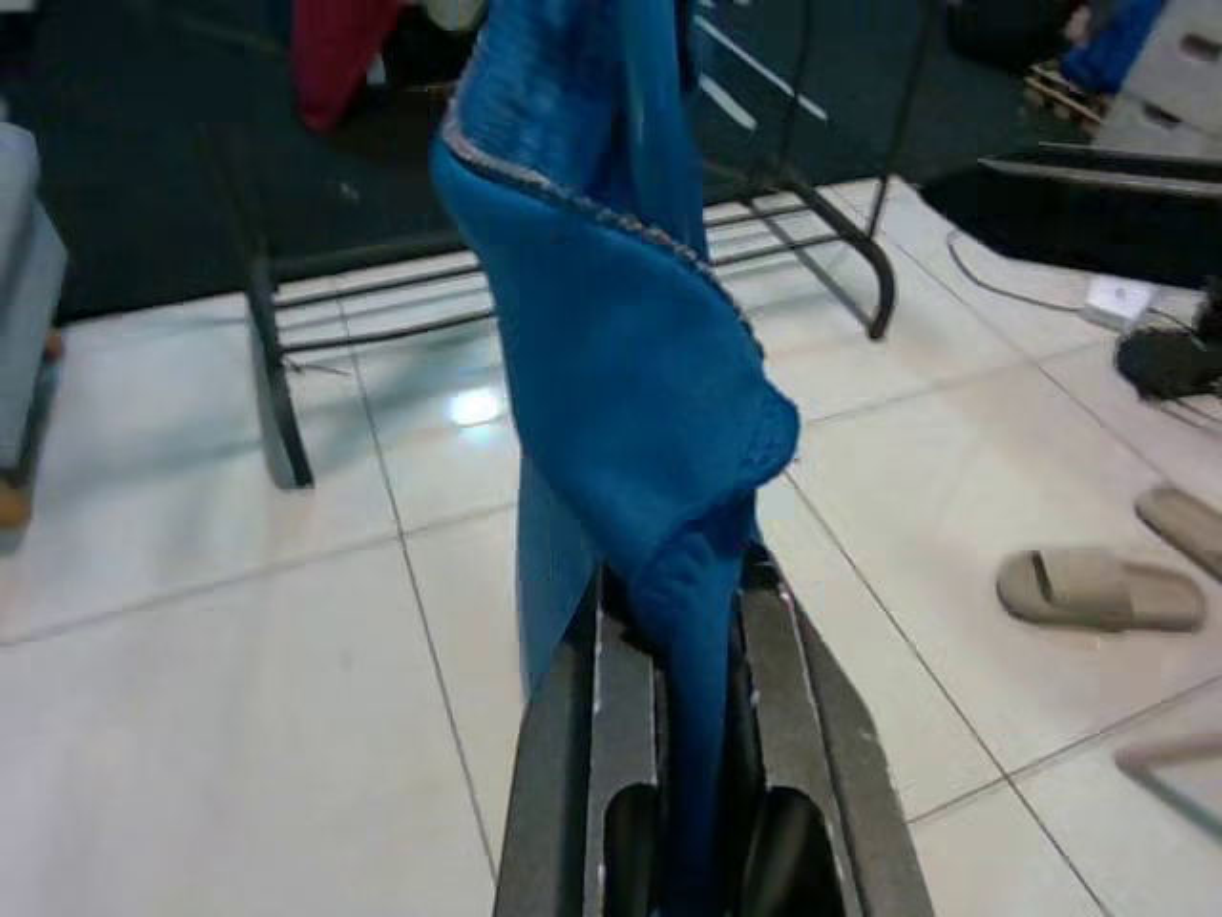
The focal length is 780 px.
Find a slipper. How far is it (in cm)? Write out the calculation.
Pixel: (1096, 589)
Opposite edges: (1100, 547), (1100, 631)
Size in the image = 631 - 547 = 84 px
Real size: about 10.5 cm
Distance = focal length * real size / size in the image = 780 * 10.5 / 84 = 97.5 cm
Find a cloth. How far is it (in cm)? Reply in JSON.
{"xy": [629, 381], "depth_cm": 7.5}
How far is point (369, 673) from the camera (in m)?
0.853
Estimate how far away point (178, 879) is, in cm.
71.5
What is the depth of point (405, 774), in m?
0.785
